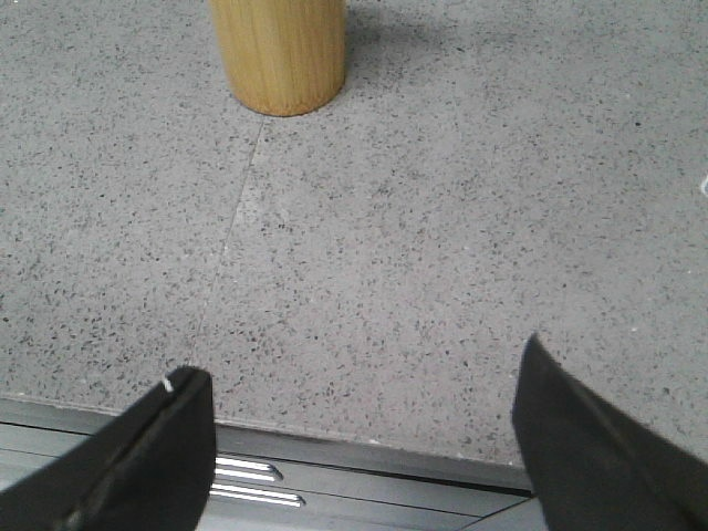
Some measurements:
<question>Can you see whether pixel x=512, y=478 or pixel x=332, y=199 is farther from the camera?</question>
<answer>That's pixel x=332, y=199.</answer>
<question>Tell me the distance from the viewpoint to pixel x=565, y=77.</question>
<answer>The depth is 37.0 centimeters.</answer>
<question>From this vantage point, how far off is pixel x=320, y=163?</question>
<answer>Its depth is about 33.7 centimeters.</answer>
